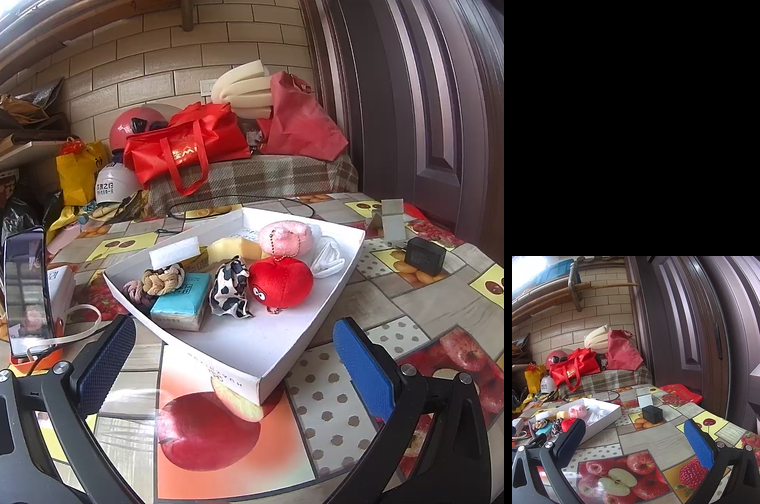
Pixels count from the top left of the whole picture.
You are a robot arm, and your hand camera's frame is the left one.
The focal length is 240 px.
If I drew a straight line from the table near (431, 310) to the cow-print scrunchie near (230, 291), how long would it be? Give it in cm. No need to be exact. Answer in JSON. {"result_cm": 24}
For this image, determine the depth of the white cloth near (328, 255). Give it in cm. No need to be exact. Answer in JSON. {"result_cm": 28}
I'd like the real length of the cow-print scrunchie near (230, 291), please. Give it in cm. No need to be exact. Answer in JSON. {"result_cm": 6}
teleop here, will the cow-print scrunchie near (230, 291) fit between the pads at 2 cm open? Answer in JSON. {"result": false}
